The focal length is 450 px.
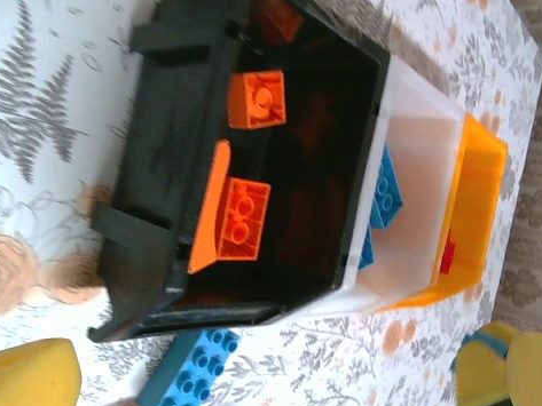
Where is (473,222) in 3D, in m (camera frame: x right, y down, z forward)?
(0.201, 0.019, 0.436)

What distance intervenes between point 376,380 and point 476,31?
16.45 inches

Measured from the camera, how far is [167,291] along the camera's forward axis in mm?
175

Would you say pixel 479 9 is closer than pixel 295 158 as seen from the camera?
No

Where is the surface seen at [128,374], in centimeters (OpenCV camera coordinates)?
(-8.2, 9.9, 26.1)

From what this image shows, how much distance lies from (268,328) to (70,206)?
18.0 cm

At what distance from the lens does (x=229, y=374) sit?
31.9cm

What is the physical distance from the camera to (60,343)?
91 millimetres

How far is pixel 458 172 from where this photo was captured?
0.348 metres

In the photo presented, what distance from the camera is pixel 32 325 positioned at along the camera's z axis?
218 millimetres

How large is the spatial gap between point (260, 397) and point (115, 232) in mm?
207

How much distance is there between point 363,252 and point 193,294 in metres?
0.161

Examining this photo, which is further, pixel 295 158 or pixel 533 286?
pixel 533 286

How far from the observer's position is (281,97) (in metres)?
0.279

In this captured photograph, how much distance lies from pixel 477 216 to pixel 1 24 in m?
0.411

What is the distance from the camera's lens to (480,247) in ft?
1.407

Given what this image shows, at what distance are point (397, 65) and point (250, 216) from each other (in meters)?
0.128

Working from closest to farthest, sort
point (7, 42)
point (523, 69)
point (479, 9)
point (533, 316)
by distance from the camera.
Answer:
point (7, 42) < point (479, 9) < point (523, 69) < point (533, 316)

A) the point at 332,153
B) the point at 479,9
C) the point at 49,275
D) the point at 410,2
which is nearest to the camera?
the point at 49,275

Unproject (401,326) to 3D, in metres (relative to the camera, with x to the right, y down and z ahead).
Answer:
(0.147, 0.140, 0.502)

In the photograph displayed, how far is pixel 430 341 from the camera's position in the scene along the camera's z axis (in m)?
0.569

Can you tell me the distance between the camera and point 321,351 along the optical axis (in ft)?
1.300

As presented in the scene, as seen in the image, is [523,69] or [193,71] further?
[523,69]
